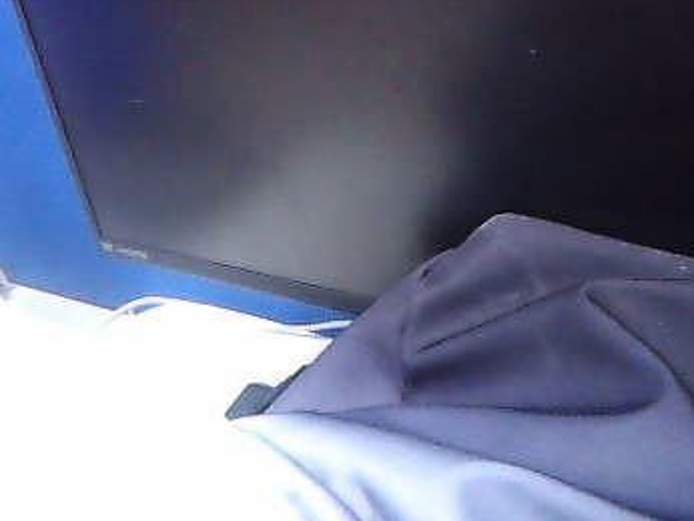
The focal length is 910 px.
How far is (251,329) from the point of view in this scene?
0.681 metres

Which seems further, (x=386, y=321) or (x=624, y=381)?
(x=386, y=321)

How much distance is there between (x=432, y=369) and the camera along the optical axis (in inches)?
12.99

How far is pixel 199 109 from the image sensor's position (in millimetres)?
411

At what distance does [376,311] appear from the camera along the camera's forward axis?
0.364 m

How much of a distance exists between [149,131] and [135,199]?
1.95 inches

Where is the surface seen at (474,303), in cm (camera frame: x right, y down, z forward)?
(4.7, 1.6, 33.5)

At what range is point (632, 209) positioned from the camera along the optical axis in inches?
13.05

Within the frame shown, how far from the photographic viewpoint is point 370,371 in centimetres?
34.6

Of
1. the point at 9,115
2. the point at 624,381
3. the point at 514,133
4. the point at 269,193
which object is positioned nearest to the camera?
the point at 624,381

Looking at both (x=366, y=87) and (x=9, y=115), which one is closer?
(x=366, y=87)

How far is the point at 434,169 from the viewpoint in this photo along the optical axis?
1.199 feet

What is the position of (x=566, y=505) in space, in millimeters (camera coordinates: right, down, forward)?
(59, 66, 247)

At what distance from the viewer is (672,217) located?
32.5 cm

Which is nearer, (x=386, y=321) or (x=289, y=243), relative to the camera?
(x=386, y=321)

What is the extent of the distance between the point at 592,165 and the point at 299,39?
4.88 inches

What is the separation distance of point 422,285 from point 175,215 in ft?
0.535

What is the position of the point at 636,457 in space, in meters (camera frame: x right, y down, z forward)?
(0.082, 0.056, 0.260)

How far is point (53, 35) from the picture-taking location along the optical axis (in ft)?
1.415

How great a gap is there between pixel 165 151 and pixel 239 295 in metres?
0.274

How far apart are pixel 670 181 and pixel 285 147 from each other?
0.162 metres

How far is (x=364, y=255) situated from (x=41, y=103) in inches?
15.59

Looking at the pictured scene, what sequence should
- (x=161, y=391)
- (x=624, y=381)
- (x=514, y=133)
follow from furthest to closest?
(x=161, y=391) > (x=514, y=133) > (x=624, y=381)
